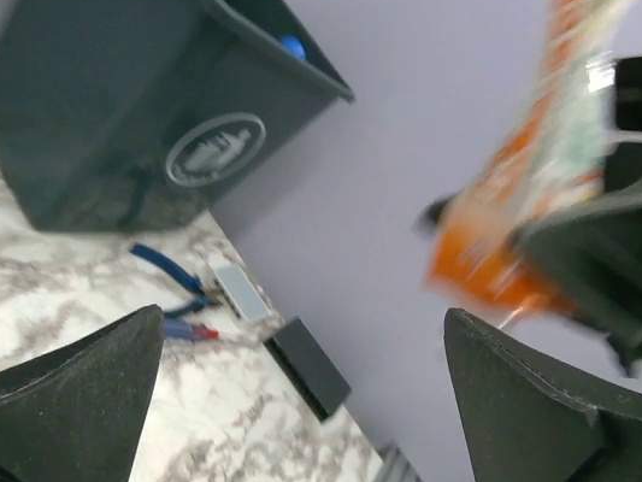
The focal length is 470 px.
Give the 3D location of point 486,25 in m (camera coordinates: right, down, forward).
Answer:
(0.241, -0.314, 0.695)

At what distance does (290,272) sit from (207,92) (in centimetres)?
43.4

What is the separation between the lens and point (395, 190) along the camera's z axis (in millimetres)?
766

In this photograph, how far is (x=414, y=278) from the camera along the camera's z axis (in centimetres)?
76.5

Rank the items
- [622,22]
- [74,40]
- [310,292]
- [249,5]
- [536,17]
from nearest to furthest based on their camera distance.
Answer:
[74,40] < [622,22] < [536,17] < [249,5] < [310,292]

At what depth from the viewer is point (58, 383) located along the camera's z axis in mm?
90

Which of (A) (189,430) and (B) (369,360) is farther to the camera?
(B) (369,360)

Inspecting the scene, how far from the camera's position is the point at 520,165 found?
0.190 m

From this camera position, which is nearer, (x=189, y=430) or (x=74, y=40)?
(x=74, y=40)

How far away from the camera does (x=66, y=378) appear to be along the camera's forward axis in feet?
0.305

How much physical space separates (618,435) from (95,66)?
520 mm

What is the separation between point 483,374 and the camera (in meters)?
0.111

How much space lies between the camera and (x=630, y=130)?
0.876ft

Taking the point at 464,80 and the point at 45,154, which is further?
the point at 464,80

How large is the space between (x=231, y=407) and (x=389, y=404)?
12.51 inches

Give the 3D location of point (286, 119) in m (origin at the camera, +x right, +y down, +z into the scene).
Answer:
(-0.044, -0.152, 0.602)

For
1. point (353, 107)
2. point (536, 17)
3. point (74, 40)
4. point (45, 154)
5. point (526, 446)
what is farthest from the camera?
point (353, 107)

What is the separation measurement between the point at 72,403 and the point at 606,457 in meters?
0.096

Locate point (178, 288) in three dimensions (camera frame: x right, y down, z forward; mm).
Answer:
(-202, 68, 672)

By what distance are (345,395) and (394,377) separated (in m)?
0.091

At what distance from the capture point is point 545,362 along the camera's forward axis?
9.6cm

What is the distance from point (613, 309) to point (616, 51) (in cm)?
56.9

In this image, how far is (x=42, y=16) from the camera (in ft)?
1.639
